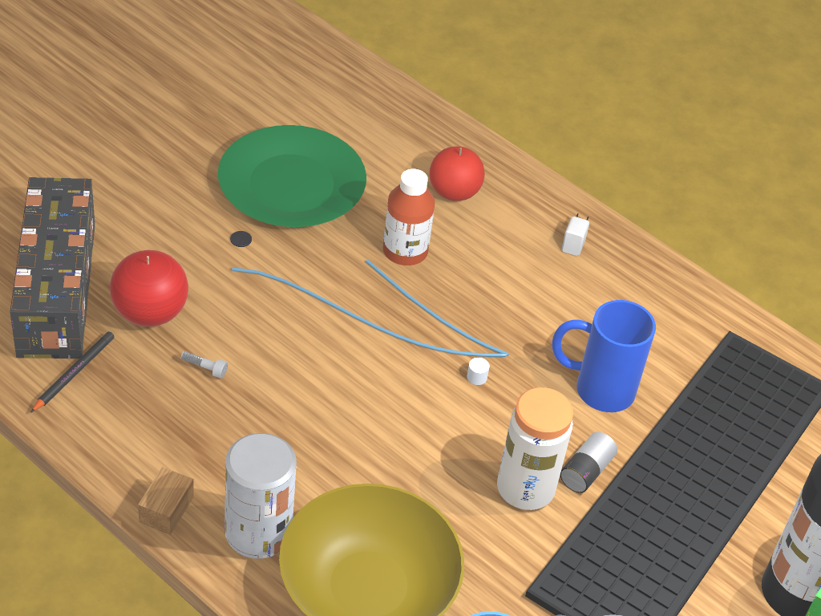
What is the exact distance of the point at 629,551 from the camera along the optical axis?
5.262 ft

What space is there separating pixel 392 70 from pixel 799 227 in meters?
1.058

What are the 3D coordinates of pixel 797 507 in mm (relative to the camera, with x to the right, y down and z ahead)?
(361, 186, 1512)

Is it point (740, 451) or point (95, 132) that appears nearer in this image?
point (740, 451)

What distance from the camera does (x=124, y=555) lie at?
2.282 metres

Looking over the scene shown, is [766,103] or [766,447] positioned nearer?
[766,447]

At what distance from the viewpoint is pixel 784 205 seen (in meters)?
2.897

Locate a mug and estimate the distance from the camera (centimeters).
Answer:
[609,359], 168.4 centimeters

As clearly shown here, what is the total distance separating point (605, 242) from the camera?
6.296ft

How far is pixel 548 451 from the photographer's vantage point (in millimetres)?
1569

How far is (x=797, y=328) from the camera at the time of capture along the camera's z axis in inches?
106.15

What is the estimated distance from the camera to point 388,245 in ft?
6.087

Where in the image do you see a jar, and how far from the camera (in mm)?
(535, 448), 1566 mm

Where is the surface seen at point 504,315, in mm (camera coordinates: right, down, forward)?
(106, 9, 1825)

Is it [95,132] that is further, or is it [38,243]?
[95,132]

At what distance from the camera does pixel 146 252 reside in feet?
5.711

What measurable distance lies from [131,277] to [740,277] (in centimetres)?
135.7

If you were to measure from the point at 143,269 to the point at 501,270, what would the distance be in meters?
0.418

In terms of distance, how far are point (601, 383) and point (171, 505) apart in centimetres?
47.1
